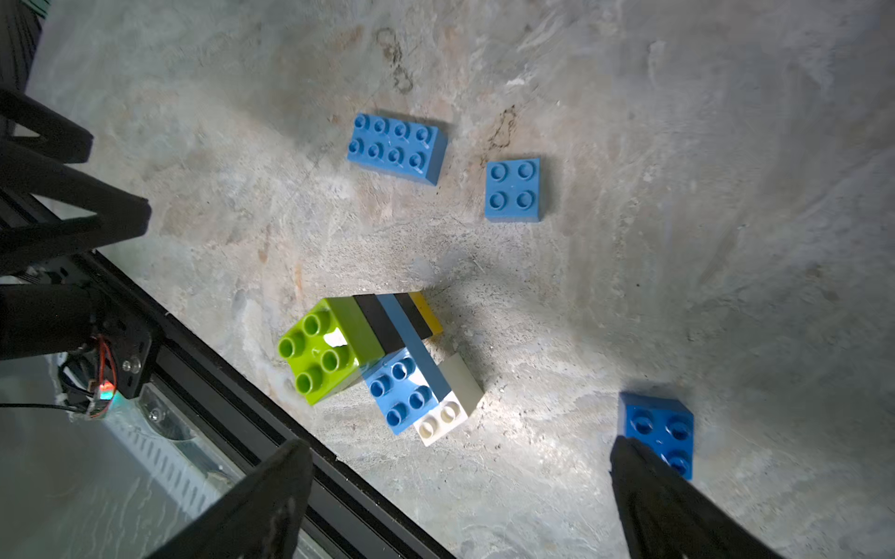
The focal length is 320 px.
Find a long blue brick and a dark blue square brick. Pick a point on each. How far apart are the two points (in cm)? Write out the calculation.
Long blue brick: pixel (408, 334), depth ≈ 16.9 cm
Dark blue square brick: pixel (654, 420), depth ≈ 16.5 cm
Gap across the image ≈ 13.6 cm
Depth gap = 16.9 − 16.5 = 0.4 cm
Distance = √(gap across the image² + depth gap²) = √(13.6² + 0.4²) = 13.6 cm
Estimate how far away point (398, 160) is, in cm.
20.2
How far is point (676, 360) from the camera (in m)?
0.178
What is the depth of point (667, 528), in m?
0.074
